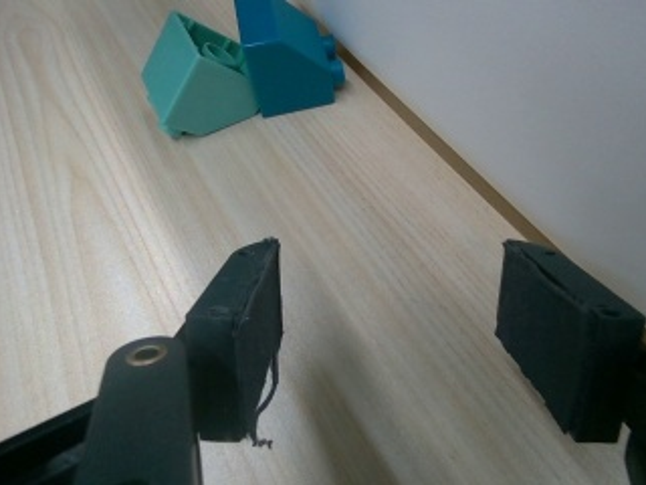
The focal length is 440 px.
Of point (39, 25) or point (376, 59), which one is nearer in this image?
point (376, 59)

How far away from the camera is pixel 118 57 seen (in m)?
0.200

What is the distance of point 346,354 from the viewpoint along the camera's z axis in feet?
0.403

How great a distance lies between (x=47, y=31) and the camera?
21.6 centimetres

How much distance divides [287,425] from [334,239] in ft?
0.187

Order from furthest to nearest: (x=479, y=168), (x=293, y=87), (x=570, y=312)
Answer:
(x=293, y=87) > (x=479, y=168) > (x=570, y=312)

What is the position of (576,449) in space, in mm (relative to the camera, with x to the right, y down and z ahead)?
(63, 51, 103)

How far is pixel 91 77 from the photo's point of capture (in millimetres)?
195

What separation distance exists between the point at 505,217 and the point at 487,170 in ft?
0.058

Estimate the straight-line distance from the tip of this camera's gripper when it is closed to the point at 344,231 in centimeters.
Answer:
3.5

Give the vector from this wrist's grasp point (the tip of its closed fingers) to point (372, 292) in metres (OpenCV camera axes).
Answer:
(-0.001, 0.006, 0.020)

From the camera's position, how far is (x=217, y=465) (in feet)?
0.368

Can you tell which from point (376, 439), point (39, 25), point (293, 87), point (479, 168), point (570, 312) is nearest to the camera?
point (570, 312)

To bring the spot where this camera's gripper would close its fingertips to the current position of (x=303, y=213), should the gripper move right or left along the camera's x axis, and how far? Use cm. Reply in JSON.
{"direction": "left", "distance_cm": 2.3}

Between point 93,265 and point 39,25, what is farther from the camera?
point 39,25

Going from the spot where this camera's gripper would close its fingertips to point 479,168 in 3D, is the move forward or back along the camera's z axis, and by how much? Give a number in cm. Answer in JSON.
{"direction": "forward", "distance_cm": 2.4}

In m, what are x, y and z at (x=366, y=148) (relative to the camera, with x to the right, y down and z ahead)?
(0.016, -0.034, 0.159)

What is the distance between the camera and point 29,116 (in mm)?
186

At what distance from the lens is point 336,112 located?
0.558 ft

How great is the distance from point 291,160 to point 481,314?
8.4 centimetres

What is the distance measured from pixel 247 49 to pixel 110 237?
0.255 feet

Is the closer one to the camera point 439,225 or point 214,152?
point 439,225

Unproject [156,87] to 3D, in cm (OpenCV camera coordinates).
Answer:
(-6.0, -5.6, 16.3)

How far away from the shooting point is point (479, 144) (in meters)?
0.130

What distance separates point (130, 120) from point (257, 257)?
0.127 metres

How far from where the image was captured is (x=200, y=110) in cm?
16.0

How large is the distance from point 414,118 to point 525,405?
106 mm
